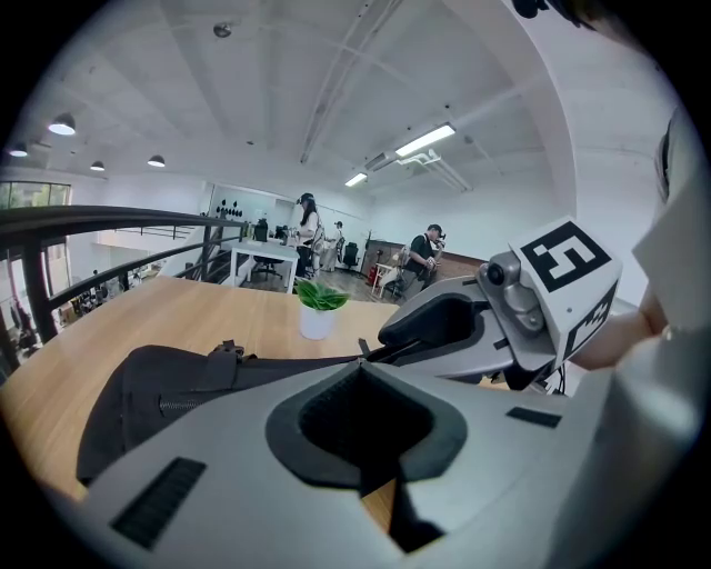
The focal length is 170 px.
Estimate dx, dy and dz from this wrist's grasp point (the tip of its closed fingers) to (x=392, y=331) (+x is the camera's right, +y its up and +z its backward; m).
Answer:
(0.028, 0.006, -0.048)

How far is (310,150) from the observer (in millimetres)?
3761

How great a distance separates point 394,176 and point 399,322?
16.218 ft

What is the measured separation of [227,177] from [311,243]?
496.1 centimetres

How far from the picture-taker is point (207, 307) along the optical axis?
407 millimetres

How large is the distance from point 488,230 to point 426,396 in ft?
11.36

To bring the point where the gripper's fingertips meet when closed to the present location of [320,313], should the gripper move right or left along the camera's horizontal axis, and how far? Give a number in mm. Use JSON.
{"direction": "left", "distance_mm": 95}

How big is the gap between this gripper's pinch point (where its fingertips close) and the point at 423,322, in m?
0.08

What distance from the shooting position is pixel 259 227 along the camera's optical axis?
2868mm

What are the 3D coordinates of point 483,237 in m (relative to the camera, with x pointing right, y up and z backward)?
(2.276, 0.816, -2.518)

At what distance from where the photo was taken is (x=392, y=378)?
82 millimetres

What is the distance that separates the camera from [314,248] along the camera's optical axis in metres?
2.42

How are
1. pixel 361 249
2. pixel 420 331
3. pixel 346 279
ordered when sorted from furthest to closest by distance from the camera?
1. pixel 361 249
2. pixel 346 279
3. pixel 420 331

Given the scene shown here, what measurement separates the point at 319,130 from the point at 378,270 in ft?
11.70

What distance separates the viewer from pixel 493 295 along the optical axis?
0.385ft

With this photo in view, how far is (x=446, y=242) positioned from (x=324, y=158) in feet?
13.61

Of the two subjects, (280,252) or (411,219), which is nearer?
(280,252)

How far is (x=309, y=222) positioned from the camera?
7.279 feet

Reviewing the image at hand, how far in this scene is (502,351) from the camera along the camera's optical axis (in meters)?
0.09

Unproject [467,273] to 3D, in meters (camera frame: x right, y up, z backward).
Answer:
(2.051, 0.167, -2.773)

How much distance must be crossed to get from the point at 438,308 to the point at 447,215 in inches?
152.02

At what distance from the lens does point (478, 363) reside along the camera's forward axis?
0.309 feet

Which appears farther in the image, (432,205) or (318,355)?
(432,205)

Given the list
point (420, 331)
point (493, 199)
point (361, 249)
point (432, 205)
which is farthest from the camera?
point (361, 249)

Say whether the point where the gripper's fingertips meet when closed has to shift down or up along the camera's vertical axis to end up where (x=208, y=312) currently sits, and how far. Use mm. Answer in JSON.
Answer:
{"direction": "down", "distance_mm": 32}

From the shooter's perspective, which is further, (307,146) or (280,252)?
(307,146)

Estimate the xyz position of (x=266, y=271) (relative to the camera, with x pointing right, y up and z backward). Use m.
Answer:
(-1.814, 0.227, -3.143)
